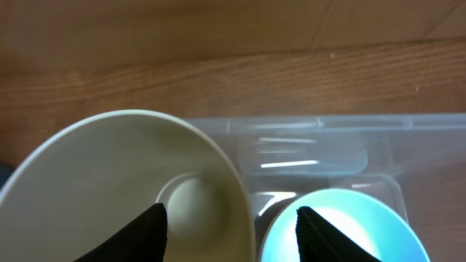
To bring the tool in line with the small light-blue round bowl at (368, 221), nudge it right.
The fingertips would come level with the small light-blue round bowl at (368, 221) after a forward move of 70 millimetres.
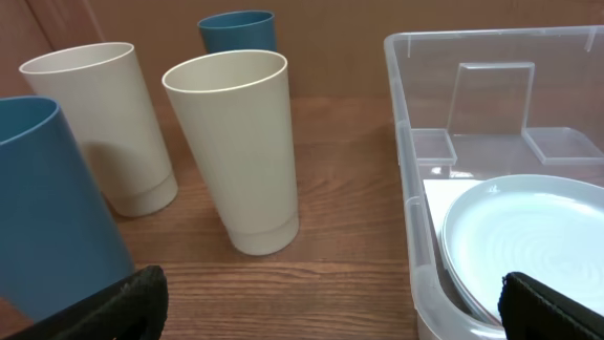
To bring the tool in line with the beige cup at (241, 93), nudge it left.
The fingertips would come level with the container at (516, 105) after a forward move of 355 millimetres.
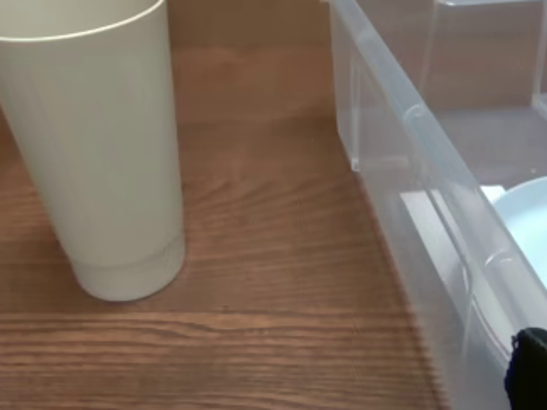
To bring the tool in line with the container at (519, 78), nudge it right.
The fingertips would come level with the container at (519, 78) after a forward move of 358 millimetres.
